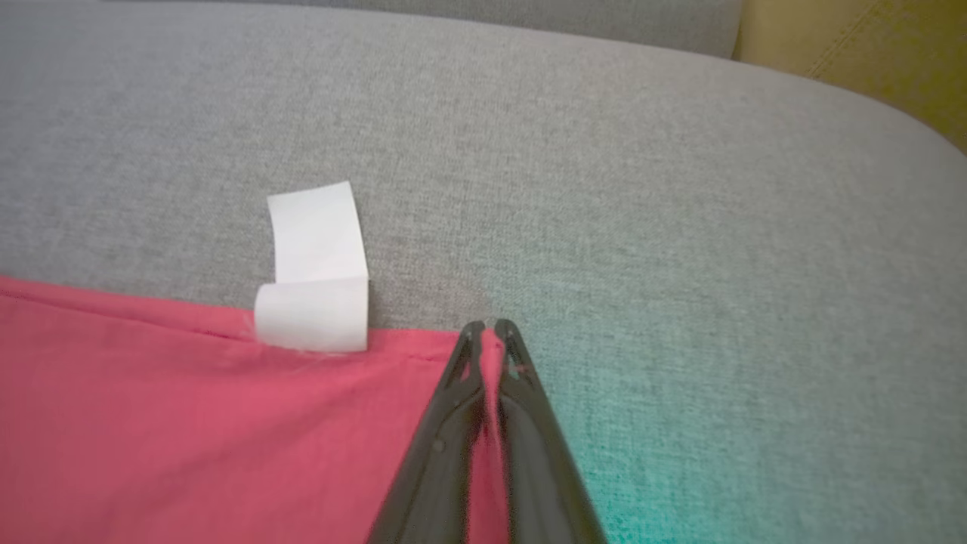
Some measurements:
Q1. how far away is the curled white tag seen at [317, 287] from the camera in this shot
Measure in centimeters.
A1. 10.2 centimeters

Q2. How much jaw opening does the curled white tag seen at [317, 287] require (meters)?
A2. 0.027 meters

